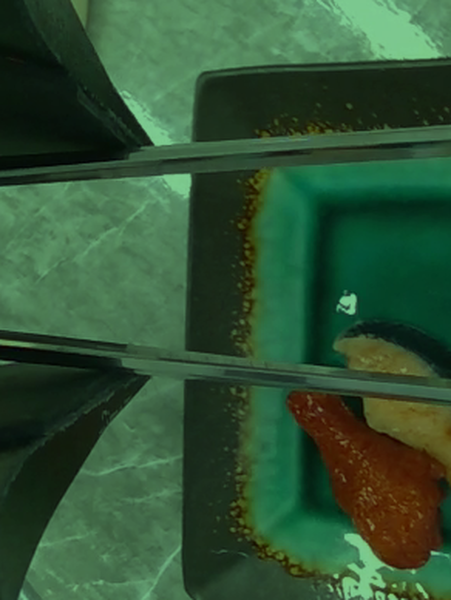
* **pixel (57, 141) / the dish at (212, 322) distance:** 121 mm.
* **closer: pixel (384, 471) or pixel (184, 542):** Pixel (384, 471).
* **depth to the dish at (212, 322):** 228 mm.
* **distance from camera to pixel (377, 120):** 197 mm.
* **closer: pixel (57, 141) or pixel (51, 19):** Pixel (51, 19).
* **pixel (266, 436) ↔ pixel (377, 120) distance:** 121 mm.
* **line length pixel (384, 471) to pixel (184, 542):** 90 mm.
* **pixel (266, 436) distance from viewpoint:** 232 mm.
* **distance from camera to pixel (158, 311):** 260 mm.
